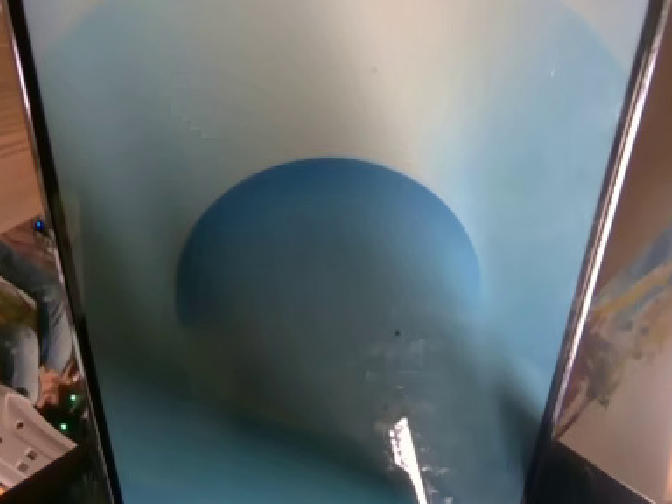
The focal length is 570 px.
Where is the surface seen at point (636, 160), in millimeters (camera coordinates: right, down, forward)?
(449, -137, 854)

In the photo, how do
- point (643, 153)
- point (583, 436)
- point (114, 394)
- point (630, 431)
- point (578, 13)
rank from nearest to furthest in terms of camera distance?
point (578, 13) → point (114, 394) → point (643, 153) → point (630, 431) → point (583, 436)

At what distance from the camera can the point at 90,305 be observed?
0.077m

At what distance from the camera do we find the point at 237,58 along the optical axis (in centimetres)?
6.6

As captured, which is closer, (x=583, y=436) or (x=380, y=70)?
(x=380, y=70)

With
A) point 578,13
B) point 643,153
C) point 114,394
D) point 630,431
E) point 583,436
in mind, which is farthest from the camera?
point 583,436

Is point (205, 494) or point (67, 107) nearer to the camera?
point (67, 107)

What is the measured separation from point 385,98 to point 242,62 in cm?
1.7

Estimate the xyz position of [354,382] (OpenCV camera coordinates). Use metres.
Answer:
(0.003, 0.019, 0.083)

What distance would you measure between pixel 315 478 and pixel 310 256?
0.130ft

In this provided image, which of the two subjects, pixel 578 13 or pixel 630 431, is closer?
pixel 578 13

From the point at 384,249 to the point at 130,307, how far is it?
0.117 ft

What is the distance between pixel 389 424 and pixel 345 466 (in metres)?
0.011

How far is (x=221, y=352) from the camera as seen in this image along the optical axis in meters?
0.081

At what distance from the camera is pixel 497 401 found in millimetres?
86

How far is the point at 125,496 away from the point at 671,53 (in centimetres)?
92.4

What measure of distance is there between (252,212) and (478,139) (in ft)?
0.097

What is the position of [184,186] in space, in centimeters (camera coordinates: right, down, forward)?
(-1.9, -0.8, 7.2)

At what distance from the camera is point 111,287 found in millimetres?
76

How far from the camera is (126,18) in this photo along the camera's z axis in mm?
64

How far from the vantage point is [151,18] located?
0.210 feet

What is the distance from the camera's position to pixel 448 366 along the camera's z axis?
0.083 meters

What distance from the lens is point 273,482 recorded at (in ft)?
0.300
